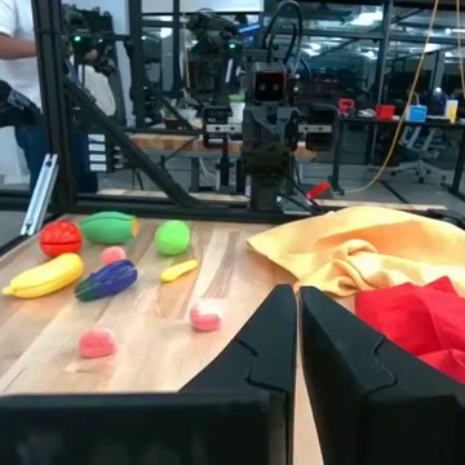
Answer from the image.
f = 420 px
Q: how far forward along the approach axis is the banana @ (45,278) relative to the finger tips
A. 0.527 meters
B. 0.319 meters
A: B
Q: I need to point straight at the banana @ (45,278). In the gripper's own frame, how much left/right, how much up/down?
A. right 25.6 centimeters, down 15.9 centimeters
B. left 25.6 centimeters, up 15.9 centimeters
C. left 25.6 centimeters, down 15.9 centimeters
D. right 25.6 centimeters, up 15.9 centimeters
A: C
